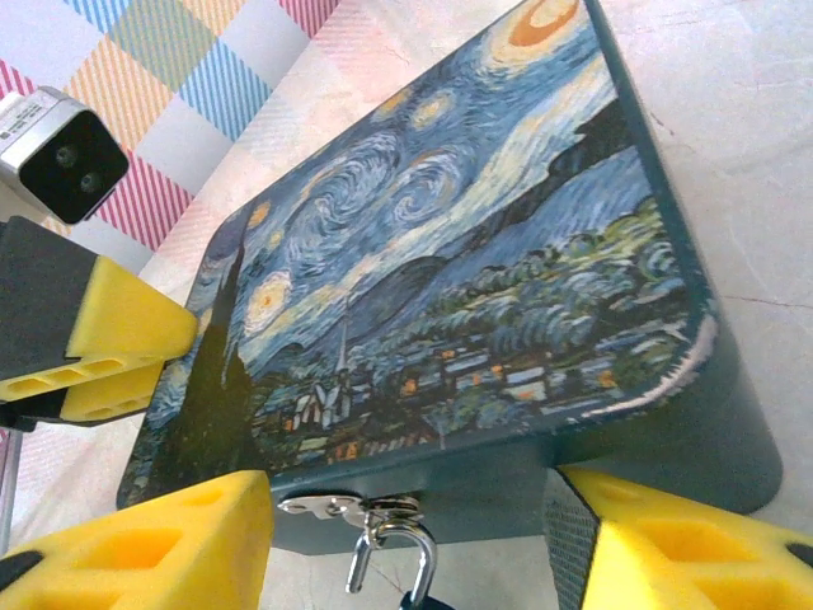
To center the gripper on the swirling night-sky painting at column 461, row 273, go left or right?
right
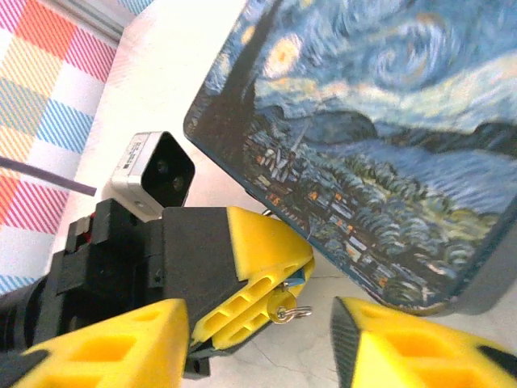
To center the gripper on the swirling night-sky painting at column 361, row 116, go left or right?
right
